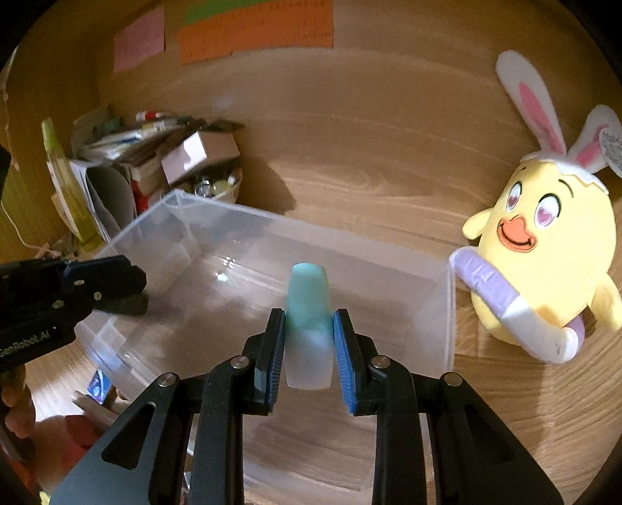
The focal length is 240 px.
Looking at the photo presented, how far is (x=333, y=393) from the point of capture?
155 millimetres

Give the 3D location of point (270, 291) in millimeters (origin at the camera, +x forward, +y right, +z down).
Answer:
(221, -34, 31)

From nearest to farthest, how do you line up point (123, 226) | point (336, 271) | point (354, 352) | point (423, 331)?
point (354, 352)
point (423, 331)
point (336, 271)
point (123, 226)

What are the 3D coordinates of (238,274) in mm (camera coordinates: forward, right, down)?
(236, -69, 17)

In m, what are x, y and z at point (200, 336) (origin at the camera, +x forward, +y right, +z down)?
(0.185, -0.092, 0.068)

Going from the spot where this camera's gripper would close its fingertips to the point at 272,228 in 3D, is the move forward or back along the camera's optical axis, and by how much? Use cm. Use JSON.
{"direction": "forward", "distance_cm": 5.9}

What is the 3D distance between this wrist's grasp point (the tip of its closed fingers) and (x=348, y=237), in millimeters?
68

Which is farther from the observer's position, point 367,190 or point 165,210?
point 367,190

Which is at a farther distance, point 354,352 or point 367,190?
point 367,190

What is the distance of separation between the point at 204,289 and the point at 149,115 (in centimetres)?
29.0

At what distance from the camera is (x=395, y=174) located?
0.248m

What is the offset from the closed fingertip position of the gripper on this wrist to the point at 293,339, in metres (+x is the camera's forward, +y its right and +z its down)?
(-0.017, -0.008, 0.003)

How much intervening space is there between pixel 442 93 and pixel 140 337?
37.7 cm

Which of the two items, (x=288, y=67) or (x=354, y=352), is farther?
(x=288, y=67)

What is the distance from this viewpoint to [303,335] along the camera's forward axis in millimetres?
111

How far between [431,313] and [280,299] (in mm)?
129

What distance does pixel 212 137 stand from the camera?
0.235m

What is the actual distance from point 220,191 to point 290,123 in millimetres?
113

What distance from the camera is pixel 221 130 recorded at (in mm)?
249

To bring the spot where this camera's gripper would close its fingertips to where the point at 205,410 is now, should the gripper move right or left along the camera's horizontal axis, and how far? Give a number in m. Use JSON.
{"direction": "left", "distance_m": 0.030}

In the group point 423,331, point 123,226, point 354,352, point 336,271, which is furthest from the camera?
point 123,226

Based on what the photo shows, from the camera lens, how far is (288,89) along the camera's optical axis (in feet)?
0.717

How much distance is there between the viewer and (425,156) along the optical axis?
0.221m

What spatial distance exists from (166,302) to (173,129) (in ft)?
0.662

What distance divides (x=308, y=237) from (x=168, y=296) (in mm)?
155

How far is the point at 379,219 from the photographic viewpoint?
0.295m

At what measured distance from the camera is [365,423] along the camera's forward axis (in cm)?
13.7
